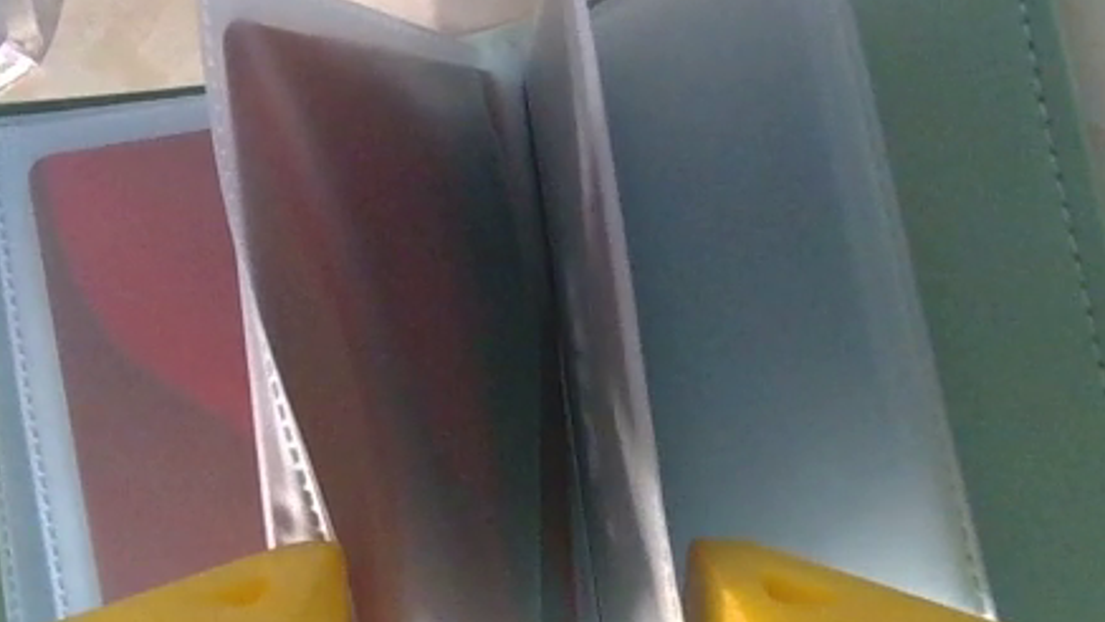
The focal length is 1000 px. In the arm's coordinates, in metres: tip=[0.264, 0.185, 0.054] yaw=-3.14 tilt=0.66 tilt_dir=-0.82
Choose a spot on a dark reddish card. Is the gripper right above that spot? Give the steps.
Dark reddish card: at (388, 355)
Spot straight below the gripper: (614, 522)
Error right in the picture ≈ -0.017 m
Error up in the picture ≈ 0.021 m
Picture right, in the arm's axes = (cos(yaw), sin(yaw)) = (cos(-3.14), sin(-3.14)) = (-1.000, -0.002)
Picture up, in the arm's axes = (-sin(yaw), cos(yaw)) = (0.002, -1.000)
Move = error right · picture right + error up · picture up = -0.017 · (-1.000, -0.002) + 0.021 · (0.002, -1.000) = (0.017, -0.021) m
Goal = tip + move = (0.264, 0.185) + (0.017, -0.021) = (0.281, 0.164) m
Distance to move = √(0.017² + (-0.021)²) = 0.027 m
Lined up (within 0.02 m)? 0.027 ≥ 0.02, so no
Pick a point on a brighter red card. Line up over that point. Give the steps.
Brighter red card: at (135, 332)
Spot straight below the gripper: (614, 522)
Error right in the picture ≈ -0.058 m
Error up in the picture ≈ 0.021 m
Picture right, in the arm's axes = (cos(yaw), sin(yaw)) = (cos(-3.14), sin(-3.14)) = (-1.000, -0.002)
Picture up, in the arm's axes = (-sin(yaw), cos(yaw)) = (0.002, -1.000)
Move = error right · picture right + error up · picture up = -0.058 · (-1.000, -0.002) + 0.021 · (0.002, -1.000) = (0.058, -0.021) m
Goal = tip + move = (0.264, 0.185) + (0.058, -0.021) = (0.322, 0.164) m
Distance to move = √(0.058² + (-0.021)²) = 0.062 m
Lined up before moving (within 0.02 m)? 0.062 ≥ 0.02, so no
